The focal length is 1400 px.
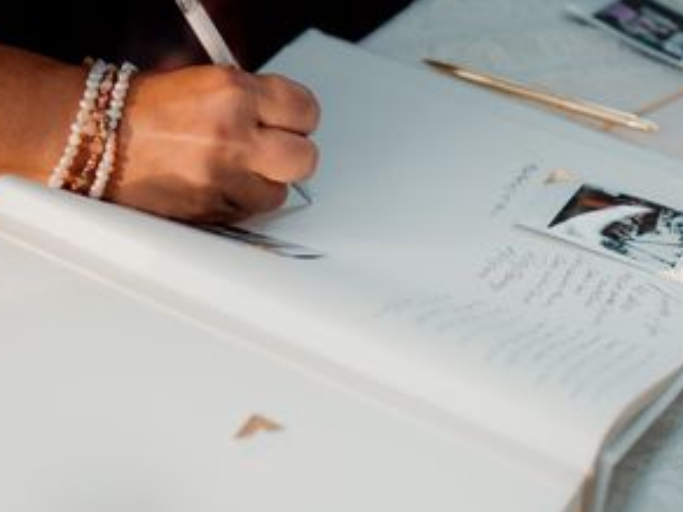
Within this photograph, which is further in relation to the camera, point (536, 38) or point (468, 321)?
point (536, 38)

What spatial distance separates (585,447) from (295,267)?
0.68 feet

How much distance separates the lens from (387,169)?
91cm

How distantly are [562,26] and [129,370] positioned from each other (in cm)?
56

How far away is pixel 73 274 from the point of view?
771 mm

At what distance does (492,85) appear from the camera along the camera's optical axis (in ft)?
3.39

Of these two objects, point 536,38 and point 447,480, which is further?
point 536,38

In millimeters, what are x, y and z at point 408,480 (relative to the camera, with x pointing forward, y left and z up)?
(647, -31, -105)

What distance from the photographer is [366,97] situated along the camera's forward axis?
99 centimetres

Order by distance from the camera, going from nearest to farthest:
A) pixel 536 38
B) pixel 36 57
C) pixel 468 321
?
pixel 468 321 → pixel 36 57 → pixel 536 38

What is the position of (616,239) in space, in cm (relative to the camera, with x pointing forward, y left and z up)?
(86, -17, 1)

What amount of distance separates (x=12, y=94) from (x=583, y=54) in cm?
46

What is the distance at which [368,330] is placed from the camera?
2.39ft

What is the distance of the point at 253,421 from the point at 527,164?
32 cm

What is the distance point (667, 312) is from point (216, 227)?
0.27m

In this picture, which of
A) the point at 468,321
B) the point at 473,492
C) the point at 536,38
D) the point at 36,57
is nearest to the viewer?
the point at 473,492

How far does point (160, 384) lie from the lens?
0.70 meters

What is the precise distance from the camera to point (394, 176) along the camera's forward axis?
905 millimetres

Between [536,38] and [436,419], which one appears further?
[536,38]

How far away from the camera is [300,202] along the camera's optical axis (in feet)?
2.92

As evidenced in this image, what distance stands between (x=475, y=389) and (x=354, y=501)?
0.10 m

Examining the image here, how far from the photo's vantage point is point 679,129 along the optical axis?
1.03m

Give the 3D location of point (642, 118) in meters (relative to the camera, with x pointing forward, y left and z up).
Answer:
(1.03, -0.22, 0.10)
